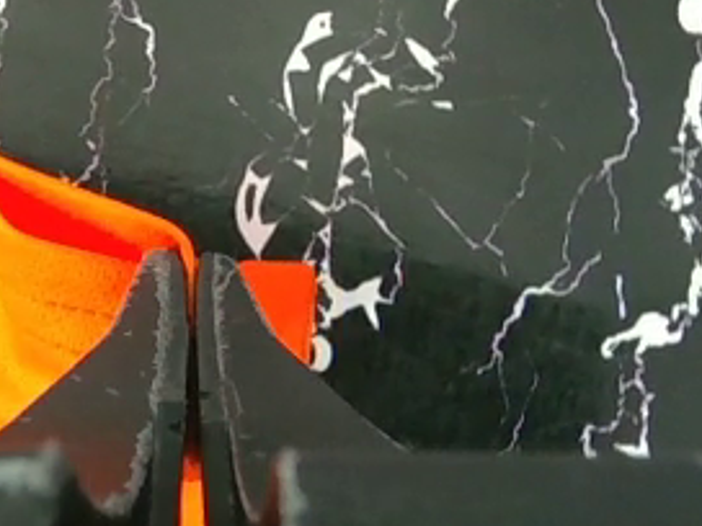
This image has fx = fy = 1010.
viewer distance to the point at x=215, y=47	0.307 meters
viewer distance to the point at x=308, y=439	0.085 meters
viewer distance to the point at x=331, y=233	0.301 meters
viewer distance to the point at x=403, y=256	0.301 meters
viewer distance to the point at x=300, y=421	0.089 meters
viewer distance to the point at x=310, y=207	0.302 meters
